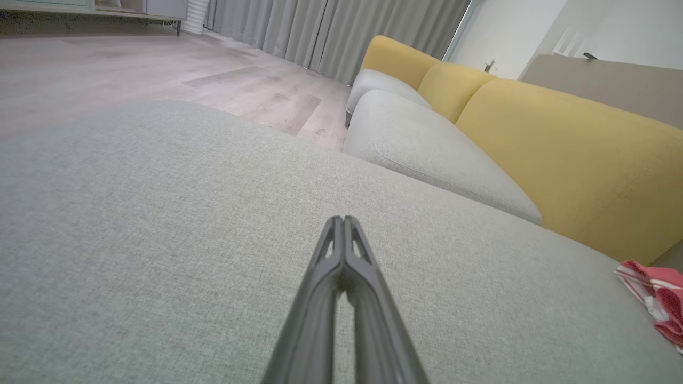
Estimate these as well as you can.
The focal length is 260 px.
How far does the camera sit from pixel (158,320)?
14.8 centimeters

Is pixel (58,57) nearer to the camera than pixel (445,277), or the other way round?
Pixel (445,277)

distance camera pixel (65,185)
19.8 centimeters

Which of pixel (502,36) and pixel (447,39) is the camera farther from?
Pixel (447,39)

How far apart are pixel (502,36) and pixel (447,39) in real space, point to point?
129.6 centimeters

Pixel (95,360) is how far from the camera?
12.5 centimeters

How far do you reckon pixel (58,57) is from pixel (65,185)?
165.2 centimeters

